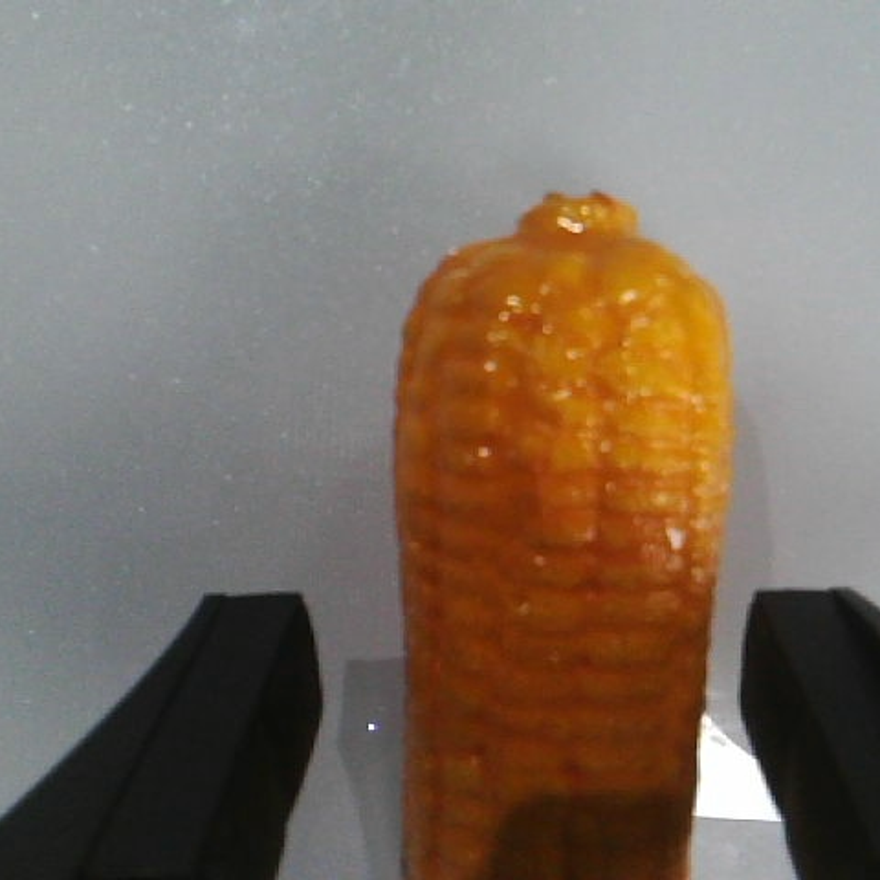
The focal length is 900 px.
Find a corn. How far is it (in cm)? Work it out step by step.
Location: (563, 429)
Opposite edges: (400, 536), (721, 536)
Size in the image = 721 − 400 = 321 px
Actual size ≈ 3.8 cm
Distance from the camera = focal length × actual size / size in the image = 900 × 3.8 / 321 = 10.7 cm
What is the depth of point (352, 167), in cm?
14.4
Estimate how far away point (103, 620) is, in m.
0.15
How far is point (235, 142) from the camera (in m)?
0.14
